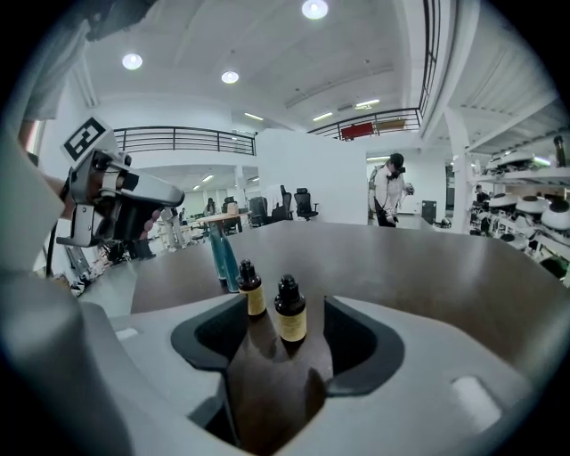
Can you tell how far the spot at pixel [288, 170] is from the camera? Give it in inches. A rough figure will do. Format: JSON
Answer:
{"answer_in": 162}
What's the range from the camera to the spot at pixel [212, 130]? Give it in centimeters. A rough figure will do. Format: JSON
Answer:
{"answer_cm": 357}
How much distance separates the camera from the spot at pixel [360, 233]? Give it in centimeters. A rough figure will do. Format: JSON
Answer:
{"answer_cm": 48}
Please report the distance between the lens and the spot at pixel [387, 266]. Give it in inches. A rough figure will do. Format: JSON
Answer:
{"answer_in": 10}
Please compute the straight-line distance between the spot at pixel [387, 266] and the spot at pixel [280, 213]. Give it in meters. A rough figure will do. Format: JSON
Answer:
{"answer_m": 2.15}
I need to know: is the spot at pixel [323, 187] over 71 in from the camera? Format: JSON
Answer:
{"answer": true}
